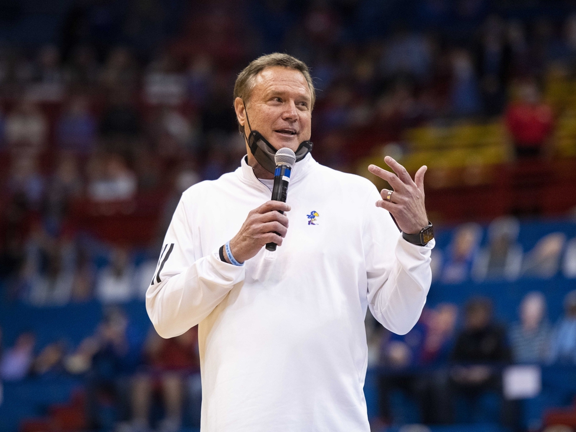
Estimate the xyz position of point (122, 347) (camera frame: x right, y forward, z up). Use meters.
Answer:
(-1.75, 17.30, -1.40)

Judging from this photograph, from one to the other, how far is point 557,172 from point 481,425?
32.3 feet

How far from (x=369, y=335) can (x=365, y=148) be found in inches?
453

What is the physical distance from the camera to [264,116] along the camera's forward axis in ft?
18.7

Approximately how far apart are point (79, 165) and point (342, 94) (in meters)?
5.25

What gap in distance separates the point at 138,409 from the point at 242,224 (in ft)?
27.8

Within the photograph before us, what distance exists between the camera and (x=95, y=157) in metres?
27.4

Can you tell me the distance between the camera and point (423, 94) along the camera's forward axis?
29.7m

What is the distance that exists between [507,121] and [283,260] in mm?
17641

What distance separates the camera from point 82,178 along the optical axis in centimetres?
2744

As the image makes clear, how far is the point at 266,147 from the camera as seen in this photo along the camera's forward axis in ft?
18.5

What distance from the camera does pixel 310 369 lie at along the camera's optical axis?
5102mm

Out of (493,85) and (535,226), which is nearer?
(535,226)

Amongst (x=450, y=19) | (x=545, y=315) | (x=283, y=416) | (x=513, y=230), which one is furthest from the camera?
(x=450, y=19)

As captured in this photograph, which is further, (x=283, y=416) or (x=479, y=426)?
(x=479, y=426)

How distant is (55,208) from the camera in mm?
25157

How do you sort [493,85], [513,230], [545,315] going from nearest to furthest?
[545,315] → [513,230] → [493,85]

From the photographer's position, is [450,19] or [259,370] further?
[450,19]

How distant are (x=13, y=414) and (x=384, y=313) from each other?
9972 millimetres

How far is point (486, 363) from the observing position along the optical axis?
40.8 feet

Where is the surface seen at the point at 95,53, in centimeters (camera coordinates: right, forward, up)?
(-407, 3441, 344)

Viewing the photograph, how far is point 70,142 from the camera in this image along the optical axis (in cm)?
2970

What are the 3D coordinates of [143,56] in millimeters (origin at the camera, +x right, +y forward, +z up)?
(-3289, 37094, 3639)
